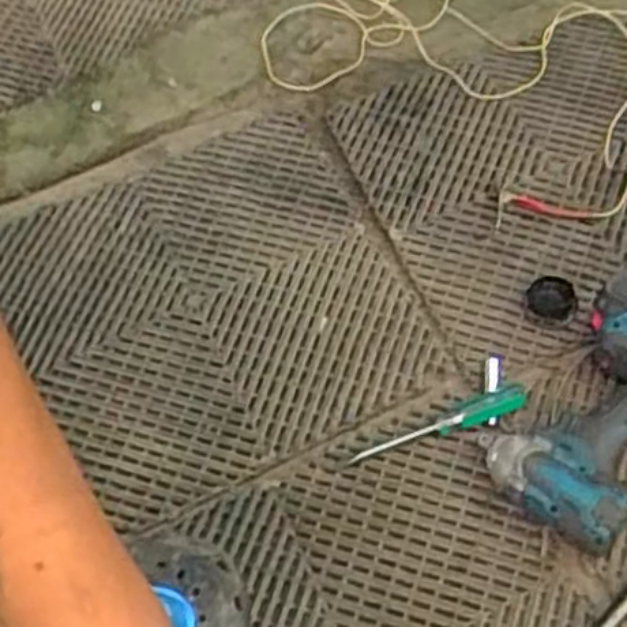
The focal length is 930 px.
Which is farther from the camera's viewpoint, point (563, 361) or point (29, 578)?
point (563, 361)

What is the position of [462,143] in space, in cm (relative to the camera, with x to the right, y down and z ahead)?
(17.1, -19.4, 105.0)

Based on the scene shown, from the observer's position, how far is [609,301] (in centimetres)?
85.1

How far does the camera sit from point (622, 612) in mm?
776

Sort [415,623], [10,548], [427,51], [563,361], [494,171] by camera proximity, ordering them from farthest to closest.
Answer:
[427,51] > [494,171] > [563,361] > [415,623] > [10,548]

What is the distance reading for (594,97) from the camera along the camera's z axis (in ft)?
3.393

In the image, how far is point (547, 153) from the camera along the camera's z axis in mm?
1017

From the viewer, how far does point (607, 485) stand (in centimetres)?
77.3

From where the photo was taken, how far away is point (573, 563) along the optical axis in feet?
2.641

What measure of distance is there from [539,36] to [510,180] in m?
0.217

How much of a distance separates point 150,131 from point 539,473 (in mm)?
645

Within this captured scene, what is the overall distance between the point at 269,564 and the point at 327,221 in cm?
37.7

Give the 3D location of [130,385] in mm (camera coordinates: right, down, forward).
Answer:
(-186, 73, 962)

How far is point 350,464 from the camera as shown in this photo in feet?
2.906

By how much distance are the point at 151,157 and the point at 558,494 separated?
0.629 m

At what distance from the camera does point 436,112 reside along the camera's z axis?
1081mm

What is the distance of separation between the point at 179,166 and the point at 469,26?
40.4cm

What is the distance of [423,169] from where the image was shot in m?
1.051

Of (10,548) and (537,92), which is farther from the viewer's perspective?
(537,92)

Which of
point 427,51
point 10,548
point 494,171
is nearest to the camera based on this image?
point 10,548

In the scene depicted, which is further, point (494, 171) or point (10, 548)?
point (494, 171)

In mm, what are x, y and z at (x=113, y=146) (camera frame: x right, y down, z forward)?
(-242, -204, 1148)

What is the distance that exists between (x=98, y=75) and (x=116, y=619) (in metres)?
1.009
